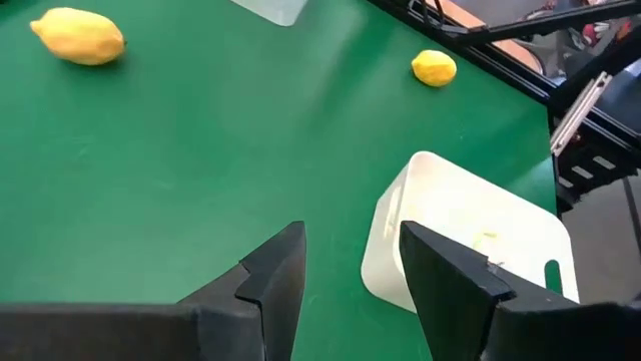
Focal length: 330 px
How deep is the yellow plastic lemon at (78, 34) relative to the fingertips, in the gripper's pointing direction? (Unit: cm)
22.6 cm
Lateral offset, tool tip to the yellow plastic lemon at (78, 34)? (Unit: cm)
left by 23.5 cm
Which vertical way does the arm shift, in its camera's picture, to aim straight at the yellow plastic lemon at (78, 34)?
up
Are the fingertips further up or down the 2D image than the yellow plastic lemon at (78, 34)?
down
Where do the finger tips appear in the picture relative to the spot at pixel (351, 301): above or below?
above
